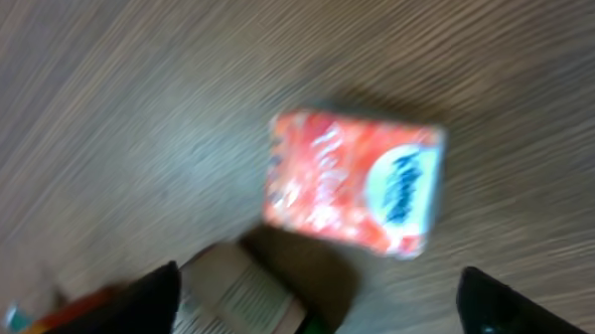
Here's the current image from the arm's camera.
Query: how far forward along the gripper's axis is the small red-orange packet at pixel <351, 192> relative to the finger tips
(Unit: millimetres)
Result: 45 mm
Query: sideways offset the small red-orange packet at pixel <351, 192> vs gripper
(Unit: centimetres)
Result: right 1.3 cm
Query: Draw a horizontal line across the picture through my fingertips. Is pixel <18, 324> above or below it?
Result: below
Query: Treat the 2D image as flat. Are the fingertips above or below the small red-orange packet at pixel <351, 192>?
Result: below
